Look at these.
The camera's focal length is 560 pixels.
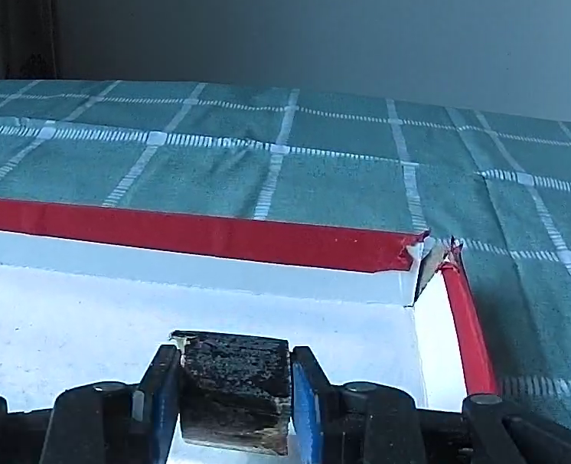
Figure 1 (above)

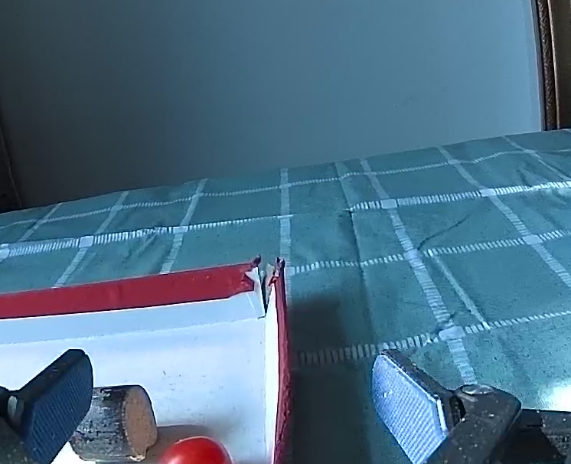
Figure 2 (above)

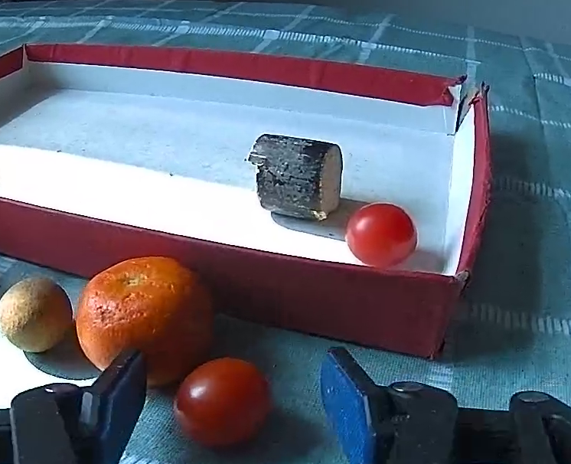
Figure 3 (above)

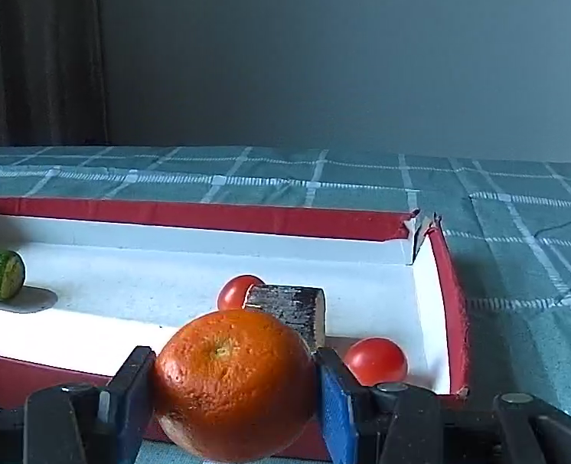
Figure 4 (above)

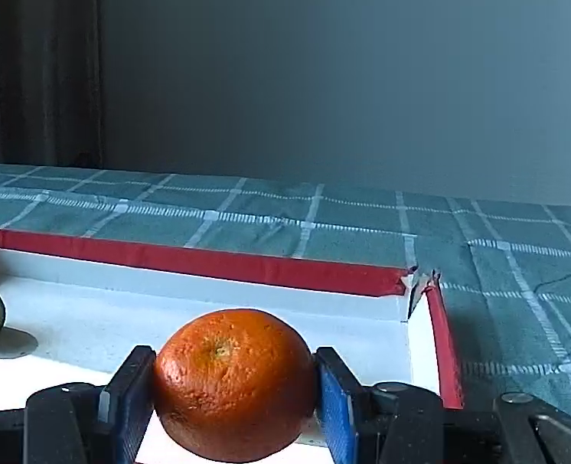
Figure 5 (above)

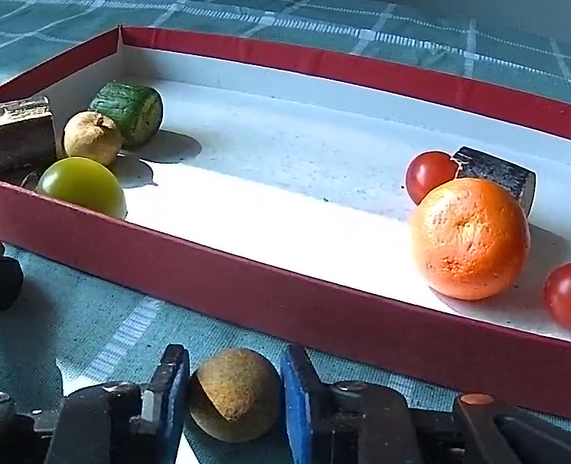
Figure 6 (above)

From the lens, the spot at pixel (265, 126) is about 31.0cm away.
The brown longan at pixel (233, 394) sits 13.4cm from the camera.
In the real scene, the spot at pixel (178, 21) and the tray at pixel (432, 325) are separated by 41.6cm, point to point.
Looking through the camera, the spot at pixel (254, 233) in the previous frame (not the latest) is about 50.3cm away.
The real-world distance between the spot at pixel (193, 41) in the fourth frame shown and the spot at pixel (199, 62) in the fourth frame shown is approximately 5.2cm.
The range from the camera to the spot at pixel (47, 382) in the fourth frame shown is 20.9cm.
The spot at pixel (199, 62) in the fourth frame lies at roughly 128.6cm from the camera.
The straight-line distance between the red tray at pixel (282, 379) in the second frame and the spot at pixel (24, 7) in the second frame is 127.0cm.
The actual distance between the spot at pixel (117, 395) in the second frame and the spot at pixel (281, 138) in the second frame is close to 96.2cm.
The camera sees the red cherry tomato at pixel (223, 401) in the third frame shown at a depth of 14.5cm.
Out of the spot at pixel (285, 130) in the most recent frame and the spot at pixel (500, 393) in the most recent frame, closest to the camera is the spot at pixel (500, 393) in the most recent frame.
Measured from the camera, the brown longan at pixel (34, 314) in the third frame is 17.7cm away.
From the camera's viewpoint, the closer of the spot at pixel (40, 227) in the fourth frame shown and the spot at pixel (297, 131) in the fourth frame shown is the spot at pixel (40, 227) in the fourth frame shown.
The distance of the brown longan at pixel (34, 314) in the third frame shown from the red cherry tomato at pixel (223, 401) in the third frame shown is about 7.7cm.
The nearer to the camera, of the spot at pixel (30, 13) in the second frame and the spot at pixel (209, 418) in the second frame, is the spot at pixel (209, 418) in the second frame.
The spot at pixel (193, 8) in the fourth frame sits 124.7cm from the camera.
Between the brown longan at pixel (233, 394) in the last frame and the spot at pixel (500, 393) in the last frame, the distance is 8.7cm.
